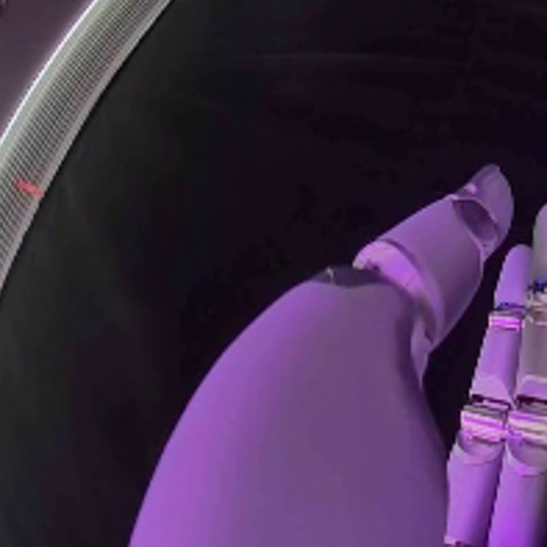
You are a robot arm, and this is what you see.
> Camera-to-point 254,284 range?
30.6 inches
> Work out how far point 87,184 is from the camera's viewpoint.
49.2 inches
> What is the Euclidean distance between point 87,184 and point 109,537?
34.1 inches
